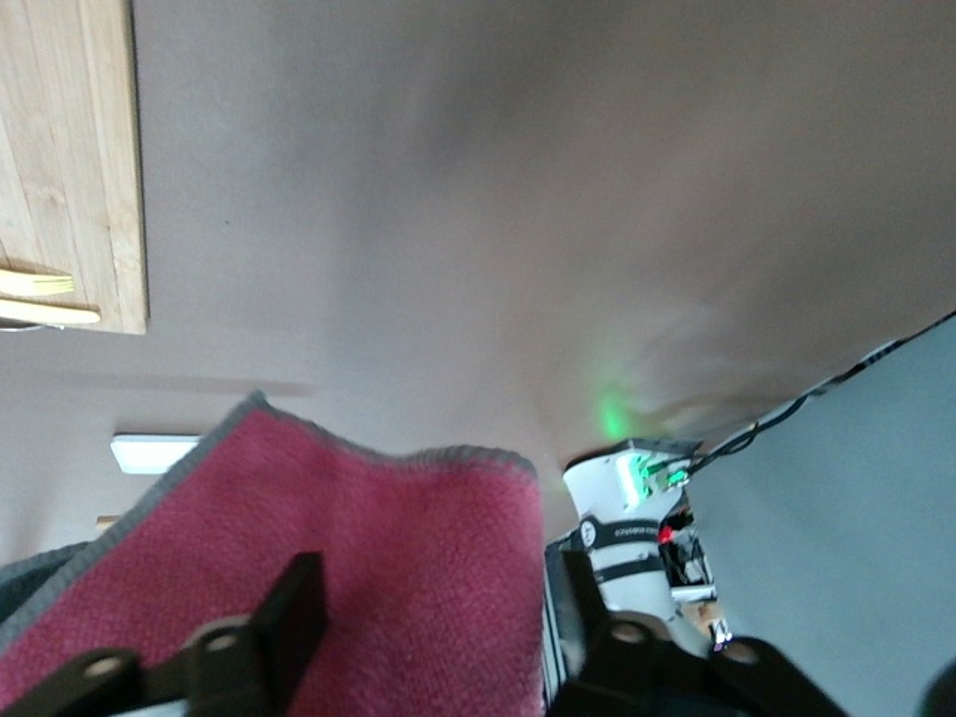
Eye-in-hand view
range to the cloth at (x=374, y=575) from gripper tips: 2.0 centimeters.
